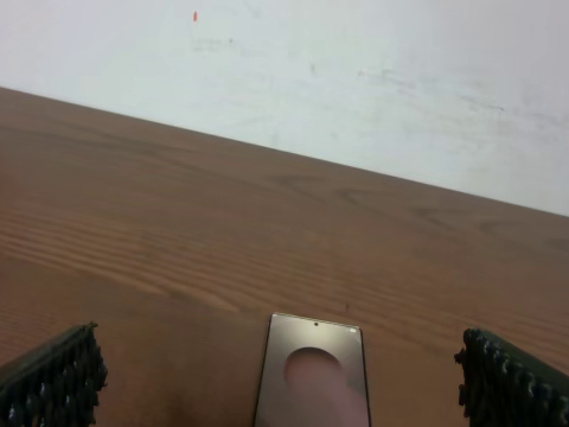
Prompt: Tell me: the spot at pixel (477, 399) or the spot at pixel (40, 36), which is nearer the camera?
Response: spot at pixel (477, 399)

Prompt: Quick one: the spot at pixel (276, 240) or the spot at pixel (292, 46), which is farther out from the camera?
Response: spot at pixel (292, 46)

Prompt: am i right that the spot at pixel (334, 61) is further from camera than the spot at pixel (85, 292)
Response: yes

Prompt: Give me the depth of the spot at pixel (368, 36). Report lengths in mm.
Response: 516

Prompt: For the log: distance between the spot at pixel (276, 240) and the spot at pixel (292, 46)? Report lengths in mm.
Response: 291

